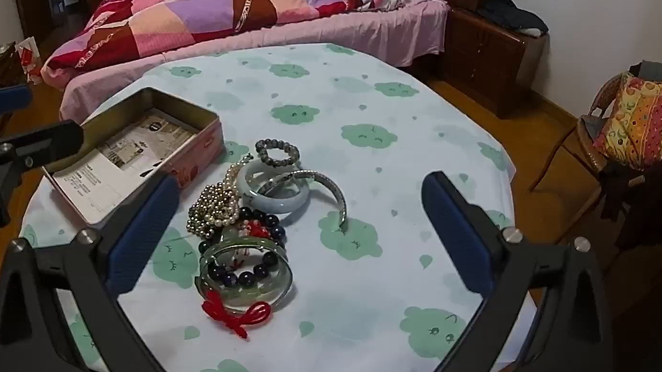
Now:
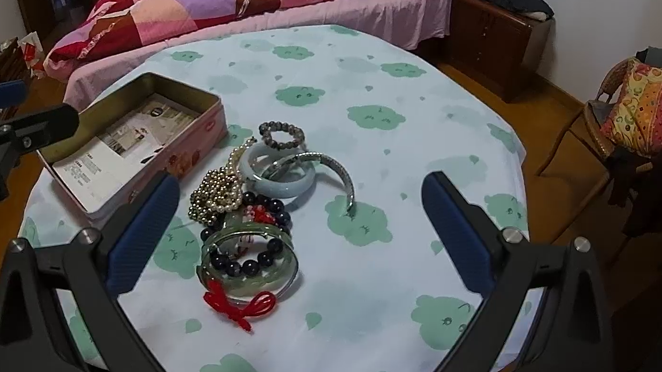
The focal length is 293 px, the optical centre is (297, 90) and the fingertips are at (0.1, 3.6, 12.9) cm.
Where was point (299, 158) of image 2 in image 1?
[294, 175]
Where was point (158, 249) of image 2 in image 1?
[157, 257]
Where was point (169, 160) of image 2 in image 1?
[169, 172]
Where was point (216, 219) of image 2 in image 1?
[213, 232]
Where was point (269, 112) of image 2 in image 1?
[265, 129]
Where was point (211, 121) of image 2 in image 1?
[210, 138]
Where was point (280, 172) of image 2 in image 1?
[275, 189]
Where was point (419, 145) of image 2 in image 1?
[410, 163]
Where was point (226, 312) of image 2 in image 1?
[223, 321]
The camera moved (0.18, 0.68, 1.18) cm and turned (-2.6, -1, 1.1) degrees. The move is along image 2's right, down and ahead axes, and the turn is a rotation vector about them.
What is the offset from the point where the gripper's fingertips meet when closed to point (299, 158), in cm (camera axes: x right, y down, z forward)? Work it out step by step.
Match in image 1: (294, 175)
Lens distortion: small
Without the rotation = (294, 175) rotated by (2.6, 1, -1.1) degrees = (301, 161)
Disparity in y = 161 - 158 = 3 px, too small to triangulate
Estimated depth: about 27.1 cm
Right of the camera = (x - centre x) * depth / focal length = (299 - 297) * 27.1 / 293 = 0.2 cm
Down from the camera = (y - centre y) * depth / focal length = (158 - 90) * 27.1 / 293 = 6.3 cm
From the fingertips = (right, down, depth) - fingertips = (0.2, 6.3, 27.1) - (0.1, 3.6, 12.9) = (0.1, 2.7, 14.2) cm
If I closed now, would that point be between the fingertips? no
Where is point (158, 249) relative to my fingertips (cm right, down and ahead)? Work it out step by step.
Match in image 1: (157, 257)
Lens distortion: too large to triangulate
Estimated depth: about 20.6 cm
Right of the camera: about -12.0 cm
Down from the camera: about 13.8 cm
From the fingertips = (right, down, depth) - fingertips = (-12.0, 13.8, 20.6) - (0.1, 3.6, 12.9) = (-12.1, 10.2, 7.7) cm
If I closed now, would that point be between the fingertips? no
